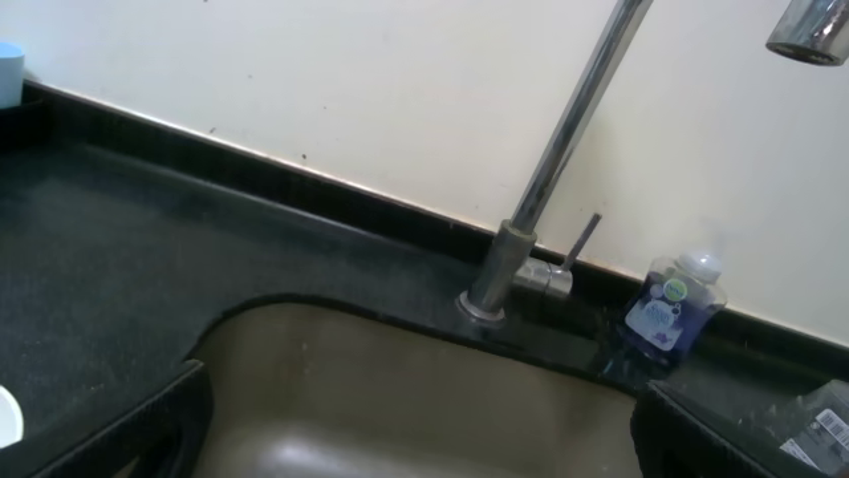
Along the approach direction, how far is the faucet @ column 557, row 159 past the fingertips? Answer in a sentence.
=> Along the gripper's pointing direction, the faucet @ column 557, row 159 lies ahead of the fingertips by 28.8 centimetres.
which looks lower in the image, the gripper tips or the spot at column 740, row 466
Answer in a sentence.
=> In the image, the spot at column 740, row 466 appears lower than the gripper tips.
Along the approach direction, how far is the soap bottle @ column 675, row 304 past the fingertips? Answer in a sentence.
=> Along the gripper's pointing direction, the soap bottle @ column 675, row 304 lies ahead of the fingertips by 29.2 centimetres.
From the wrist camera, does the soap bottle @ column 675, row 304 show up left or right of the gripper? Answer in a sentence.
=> The side of the gripper that the soap bottle @ column 675, row 304 is on is the right.
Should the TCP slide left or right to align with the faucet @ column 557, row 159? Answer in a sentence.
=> The faucet @ column 557, row 159 lies to the gripper's right.
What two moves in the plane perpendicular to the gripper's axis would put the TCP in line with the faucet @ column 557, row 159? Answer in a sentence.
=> To center the faucet @ column 557, row 159 on the tool axis, the gripper moves 10.8 centimetres to the right and 3.5 centimetres down.
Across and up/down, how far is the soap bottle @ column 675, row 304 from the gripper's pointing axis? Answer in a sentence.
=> The sideways and vertical offset from the gripper's axis to the soap bottle @ column 675, row 304 is 25.1 centimetres to the right and 18.7 centimetres down.
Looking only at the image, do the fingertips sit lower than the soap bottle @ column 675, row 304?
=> Yes.
